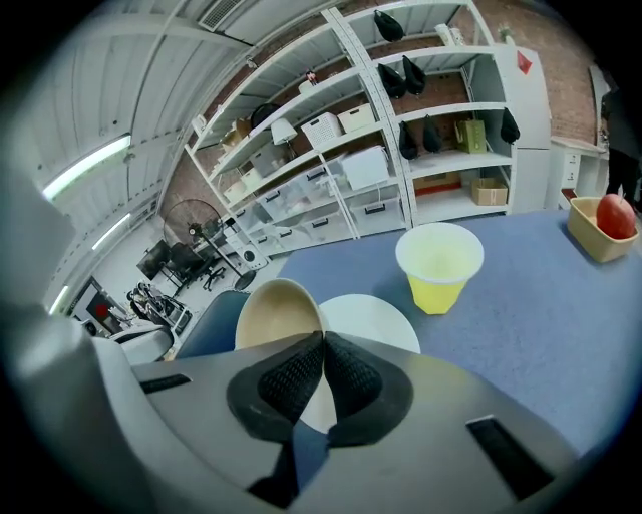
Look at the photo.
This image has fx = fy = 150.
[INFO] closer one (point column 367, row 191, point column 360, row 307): Point column 360, row 307
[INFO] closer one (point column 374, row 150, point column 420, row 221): Point column 374, row 150
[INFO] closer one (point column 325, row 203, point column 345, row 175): Point column 345, row 175
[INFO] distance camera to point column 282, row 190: 123 centimetres
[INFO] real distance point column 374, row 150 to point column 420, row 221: 73 centimetres
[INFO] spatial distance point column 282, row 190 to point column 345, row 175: 55 centimetres
